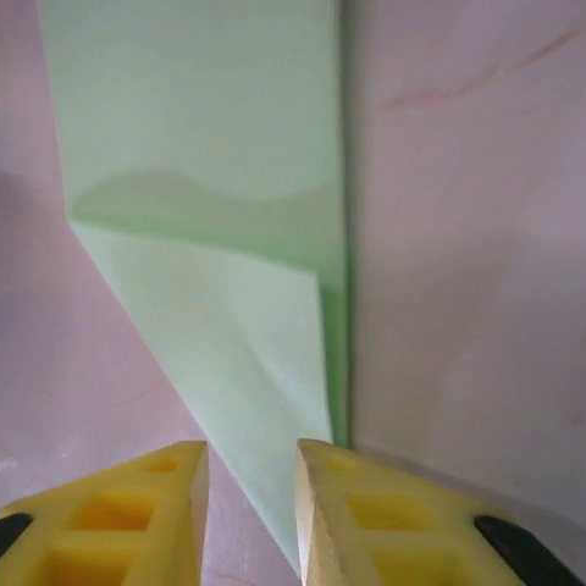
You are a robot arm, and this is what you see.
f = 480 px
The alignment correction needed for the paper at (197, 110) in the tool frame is one centimetre left and six centimetres up.
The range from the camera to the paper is eleven centimetres.
